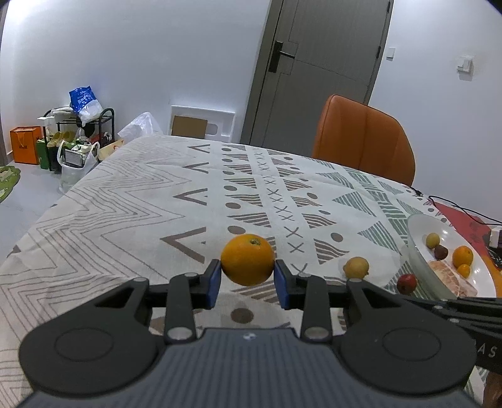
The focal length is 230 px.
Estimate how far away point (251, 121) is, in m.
1.579
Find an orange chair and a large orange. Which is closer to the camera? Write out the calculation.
Orange chair: pixel (363, 141), depth ≈ 74.5 cm
Large orange: pixel (247, 254), depth ≈ 13.9 cm
Comparison: 13.9 < 74.5
Closer to the camera: large orange
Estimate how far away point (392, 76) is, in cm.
118.0
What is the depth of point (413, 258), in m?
0.240
